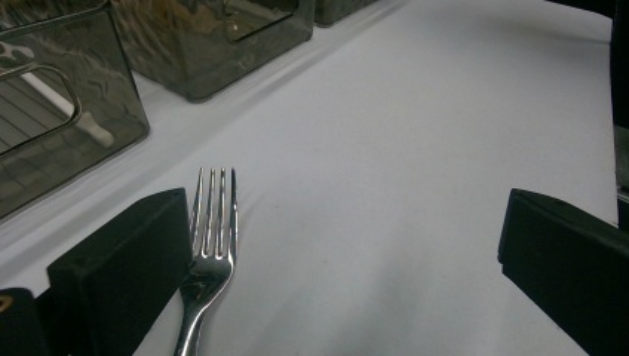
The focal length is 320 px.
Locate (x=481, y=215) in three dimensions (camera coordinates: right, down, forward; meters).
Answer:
(0.095, 0.022, 0.182)

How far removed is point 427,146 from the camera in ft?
0.721

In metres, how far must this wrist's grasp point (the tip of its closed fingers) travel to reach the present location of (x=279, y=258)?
0.057

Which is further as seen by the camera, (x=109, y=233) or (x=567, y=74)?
(x=567, y=74)

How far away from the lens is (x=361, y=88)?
0.856ft

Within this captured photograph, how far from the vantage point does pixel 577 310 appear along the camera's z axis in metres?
0.065

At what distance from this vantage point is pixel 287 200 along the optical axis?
17.7 cm

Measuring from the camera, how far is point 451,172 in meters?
0.204

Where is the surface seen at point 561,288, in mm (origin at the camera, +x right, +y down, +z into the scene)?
(53, 24, 68)

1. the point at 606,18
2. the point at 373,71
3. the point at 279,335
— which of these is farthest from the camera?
the point at 606,18

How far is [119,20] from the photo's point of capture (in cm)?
21.5

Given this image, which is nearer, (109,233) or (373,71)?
(109,233)

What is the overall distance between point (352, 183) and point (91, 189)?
142 millimetres

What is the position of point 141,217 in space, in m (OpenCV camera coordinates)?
(-0.038, 0.009, 0.070)

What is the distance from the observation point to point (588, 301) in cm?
6.3

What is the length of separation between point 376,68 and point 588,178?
0.176 metres

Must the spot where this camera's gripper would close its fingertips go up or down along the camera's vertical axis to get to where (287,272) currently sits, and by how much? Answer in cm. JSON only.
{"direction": "down", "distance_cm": 3.6}

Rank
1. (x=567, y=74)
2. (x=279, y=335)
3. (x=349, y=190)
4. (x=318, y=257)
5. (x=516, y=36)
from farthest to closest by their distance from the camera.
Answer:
(x=516, y=36) → (x=567, y=74) → (x=349, y=190) → (x=318, y=257) → (x=279, y=335)

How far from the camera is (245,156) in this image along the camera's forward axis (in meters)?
0.196

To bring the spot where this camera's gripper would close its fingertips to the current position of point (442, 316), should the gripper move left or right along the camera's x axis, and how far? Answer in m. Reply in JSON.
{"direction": "right", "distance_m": 0.047}

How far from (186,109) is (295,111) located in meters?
0.076

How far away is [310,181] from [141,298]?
0.127 m

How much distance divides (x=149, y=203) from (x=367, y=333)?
102mm

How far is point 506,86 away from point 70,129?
32.3 cm

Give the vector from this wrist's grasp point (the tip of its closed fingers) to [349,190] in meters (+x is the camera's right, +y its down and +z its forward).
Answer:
(0.010, 0.000, 0.072)

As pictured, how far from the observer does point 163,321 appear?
0.129m

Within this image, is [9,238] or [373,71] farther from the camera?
[373,71]
